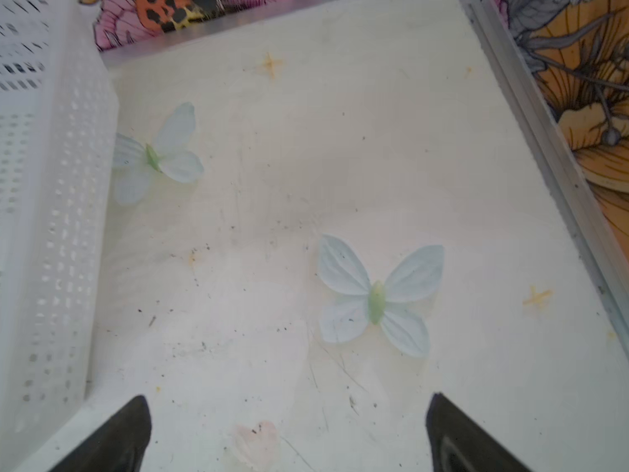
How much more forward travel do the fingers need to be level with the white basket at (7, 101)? 271 millimetres
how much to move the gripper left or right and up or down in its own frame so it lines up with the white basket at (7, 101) 290 millimetres left and 86 millimetres up
